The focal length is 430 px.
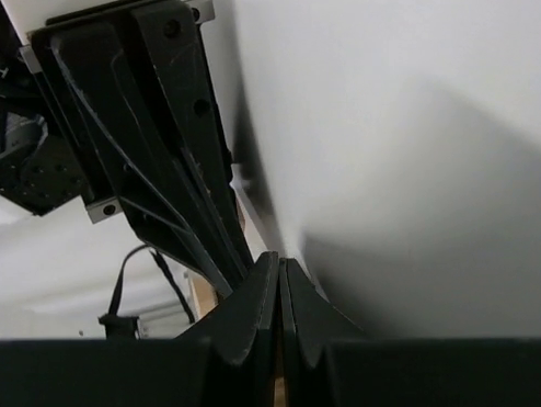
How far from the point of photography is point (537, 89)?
53mm

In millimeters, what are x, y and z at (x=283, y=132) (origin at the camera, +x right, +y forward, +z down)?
(5, 153, -25)

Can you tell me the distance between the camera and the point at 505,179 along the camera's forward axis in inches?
2.41

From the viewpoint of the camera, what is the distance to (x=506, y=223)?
63 mm

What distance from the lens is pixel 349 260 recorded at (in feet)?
0.398

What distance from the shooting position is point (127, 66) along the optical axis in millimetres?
167

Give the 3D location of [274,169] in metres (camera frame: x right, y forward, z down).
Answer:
(0.002, 0.173, -0.014)

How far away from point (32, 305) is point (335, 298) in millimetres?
971

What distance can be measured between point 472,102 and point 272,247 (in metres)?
0.147

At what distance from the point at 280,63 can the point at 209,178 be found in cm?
5.8

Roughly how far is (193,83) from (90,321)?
472 mm

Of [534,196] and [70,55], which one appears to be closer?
[534,196]

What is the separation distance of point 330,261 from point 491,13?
0.297 ft

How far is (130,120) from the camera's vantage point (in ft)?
0.557

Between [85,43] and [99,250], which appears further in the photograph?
[99,250]

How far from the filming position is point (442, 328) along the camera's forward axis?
0.084 m

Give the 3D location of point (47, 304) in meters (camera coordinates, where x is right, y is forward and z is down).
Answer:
(-0.483, 0.943, 0.219)

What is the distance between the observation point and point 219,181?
0.179 meters

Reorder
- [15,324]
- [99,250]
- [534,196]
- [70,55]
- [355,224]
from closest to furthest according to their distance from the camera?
1. [534,196]
2. [355,224]
3. [70,55]
4. [15,324]
5. [99,250]

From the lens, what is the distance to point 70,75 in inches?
6.29

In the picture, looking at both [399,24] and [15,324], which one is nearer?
[399,24]

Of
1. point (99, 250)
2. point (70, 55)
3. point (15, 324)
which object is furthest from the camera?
point (99, 250)

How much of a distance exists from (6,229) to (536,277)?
0.933 metres
